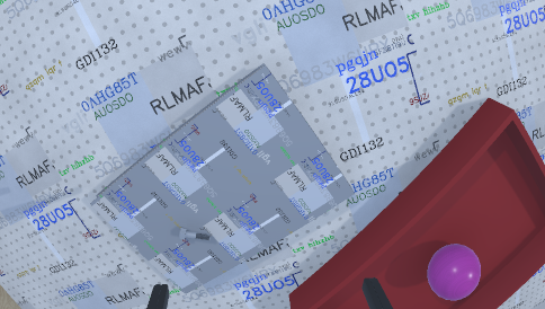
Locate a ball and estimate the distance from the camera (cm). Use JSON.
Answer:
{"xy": [454, 272], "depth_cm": 29.7}

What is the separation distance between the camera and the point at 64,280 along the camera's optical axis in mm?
333

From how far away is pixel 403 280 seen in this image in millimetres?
356

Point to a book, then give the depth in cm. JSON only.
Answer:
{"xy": [224, 184], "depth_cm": 28.5}

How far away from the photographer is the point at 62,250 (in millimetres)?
318

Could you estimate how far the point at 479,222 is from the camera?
33.5 cm

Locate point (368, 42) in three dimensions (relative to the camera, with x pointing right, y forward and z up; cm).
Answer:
(7.5, 26.5, 8.6)

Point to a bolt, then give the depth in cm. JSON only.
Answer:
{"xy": [191, 235], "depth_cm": 29.3}

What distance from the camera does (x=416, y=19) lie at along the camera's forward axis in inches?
10.23

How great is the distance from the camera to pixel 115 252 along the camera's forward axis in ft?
1.06

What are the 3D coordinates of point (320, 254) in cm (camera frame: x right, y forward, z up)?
(4.7, 33.7, -9.5)

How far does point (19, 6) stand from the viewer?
22.8 centimetres

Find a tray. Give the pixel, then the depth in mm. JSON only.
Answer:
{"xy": [473, 214], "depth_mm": 330}

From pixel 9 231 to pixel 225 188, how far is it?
9.71 inches

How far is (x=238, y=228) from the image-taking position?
0.30m
